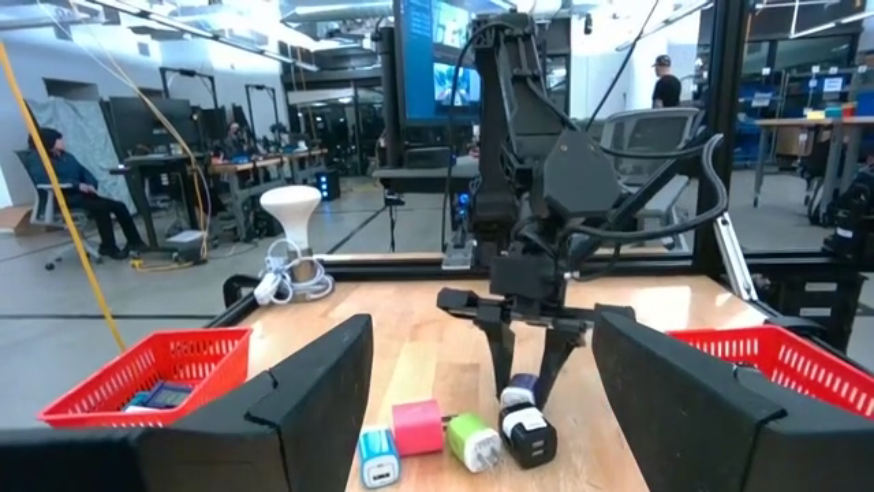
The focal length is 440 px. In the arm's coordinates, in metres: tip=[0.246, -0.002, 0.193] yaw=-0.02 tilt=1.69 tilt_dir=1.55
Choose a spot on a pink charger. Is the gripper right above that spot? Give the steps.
Pink charger: at (417, 417)
Going straight down, the gripper lands: below the image
Offset right in the image: about -0.040 m
Offset up in the image: about 0.225 m
Image right, in the arm's axes = (cos(yaw), sin(yaw)) = (cos(-0.02), sin(-0.02)) = (1.000, -0.020)
Image up, in the arm's axes = (-sin(yaw), cos(yaw)) = (0.020, 1.000)
Move = offset right * image right + offset up * image up = -0.040 * (1.000, -0.020) + 0.225 * (0.020, 1.000) = (-0.036, 0.226) m
Goal = tip + move = (0.246, -0.002) + (-0.036, 0.226) = (0.210, 0.224) m
Distance to move = sqrt((-0.036)^2 + 0.226^2) = 0.229 m
Lined up (within 0.02 m)? 0.229 >= 0.02, so no
